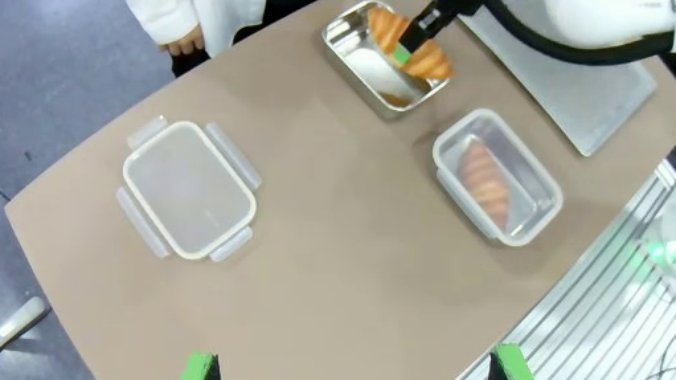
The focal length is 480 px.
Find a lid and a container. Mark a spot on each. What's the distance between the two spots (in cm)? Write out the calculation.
Lid: at (180, 180), depth ≈ 61.5 cm
Container: at (490, 171), depth ≈ 69.1 cm
Offset in the image plane ≈ 43.7 cm
Depth offset = 69.1 - 61.5 = 7.6 cm
Distance = sqrt(offset in the image plane^2 + depth offset^2) = sqrt(43.7^2 + 7.6^2) = 44.4 cm
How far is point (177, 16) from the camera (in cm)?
65.7
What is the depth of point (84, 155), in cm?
59.9
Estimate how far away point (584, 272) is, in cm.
75.6
